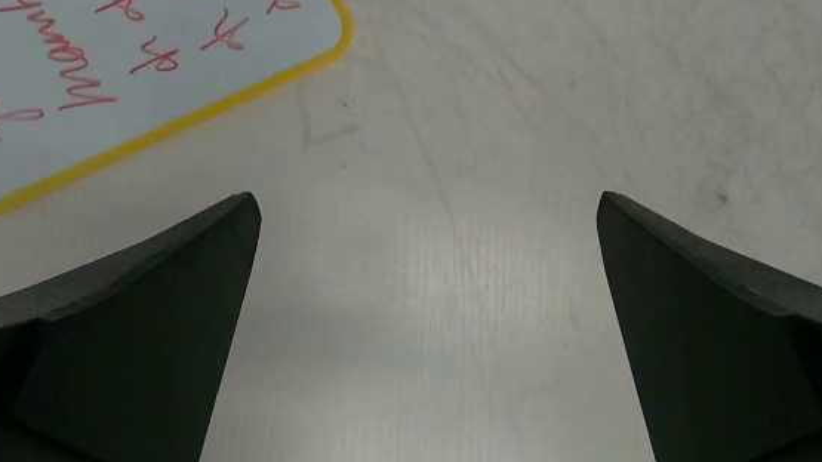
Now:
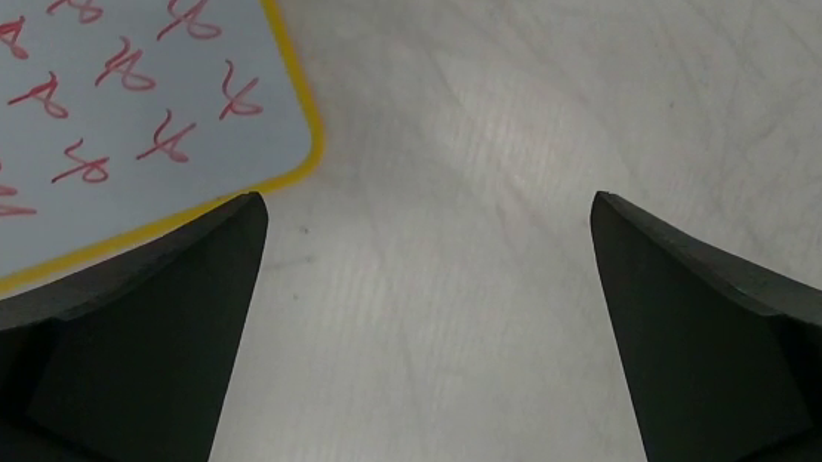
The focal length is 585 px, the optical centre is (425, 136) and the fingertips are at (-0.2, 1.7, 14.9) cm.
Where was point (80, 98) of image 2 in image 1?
[154, 4]
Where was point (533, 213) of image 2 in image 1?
[531, 77]
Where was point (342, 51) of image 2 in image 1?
out of view
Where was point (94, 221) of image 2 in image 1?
[166, 105]
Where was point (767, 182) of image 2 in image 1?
[709, 43]
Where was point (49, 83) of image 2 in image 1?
out of view
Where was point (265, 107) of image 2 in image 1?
[302, 2]
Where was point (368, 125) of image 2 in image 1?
[385, 15]
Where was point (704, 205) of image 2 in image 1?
[663, 63]
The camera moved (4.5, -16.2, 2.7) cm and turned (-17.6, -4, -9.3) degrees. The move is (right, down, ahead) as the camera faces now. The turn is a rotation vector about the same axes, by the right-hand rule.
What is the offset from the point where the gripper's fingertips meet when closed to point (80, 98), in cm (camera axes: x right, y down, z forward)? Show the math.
In image 1: (154, 4)
Lens distortion: small
Corrected for the turn = (154, 4) rotated by (17.6, 4, 9.3) degrees = (211, -244)
Disparity in y = -244 - 98 = -342 px
Pixels from centre = -244 - 136 = -380 px
Depth = (focal length * move down - pixels from centre * move ahead) / disparity = (585 * (-16.2) - (-380) * 2.7) / (-342) = (-9477 - (-1026)) / (-342) = -8451 / (-342) = 24.7 cm
Right of the camera = (x - centre x) * depth / focal length = (80 - 425) * 24.7 / 585 = -14.6 cm
Down from the camera = (y - centre y) * depth / focal length = (98 - 136) * 24.7 / 585 = -1.6 cm
Offset = (right, down, depth) - fingertips = (-14.6, -1.6, 24.7) - (-0.2, 1.7, 14.9) = (-14.4, -3.3, 9.8) cm
Between the fingers? no
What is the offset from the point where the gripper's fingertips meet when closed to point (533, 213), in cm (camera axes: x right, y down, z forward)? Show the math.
In image 1: (531, 77)
Lens distortion: small
Corrected for the turn = (531, 77) rotated by (17.6, 4, 9.3) degrees = (609, -94)
Disparity in y = -94 - 213 = -307 px
Pixels from centre = -94 - 136 = -230 px
Depth = (focal length * move down - pixels from centre * move ahead) / disparity = (585 * (-16.2) - (-230) * 2.7) / (-307) = (-9477 - (-621)) / (-307) = -8856 / (-307) = 28.8 cm
Right of the camera = (x - centre x) * depth / focal length = (533 - 425) * 28.8 / 585 = 5.3 cm
Down from the camera = (y - centre y) * depth / focal length = (213 - 136) * 28.8 / 585 = 3.8 cm
Offset = (right, down, depth) - fingertips = (5.3, 3.8, 28.8) - (-0.2, 1.7, 14.9) = (5.5, 2.1, 13.9) cm
Between the fingers? no
